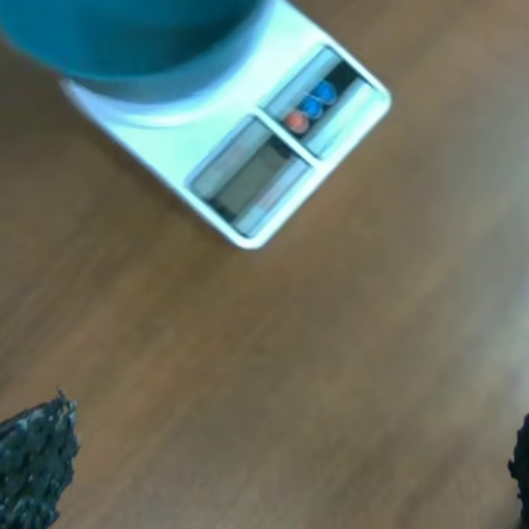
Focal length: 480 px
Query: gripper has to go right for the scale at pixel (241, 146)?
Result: No.
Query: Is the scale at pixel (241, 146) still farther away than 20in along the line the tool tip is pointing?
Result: No.
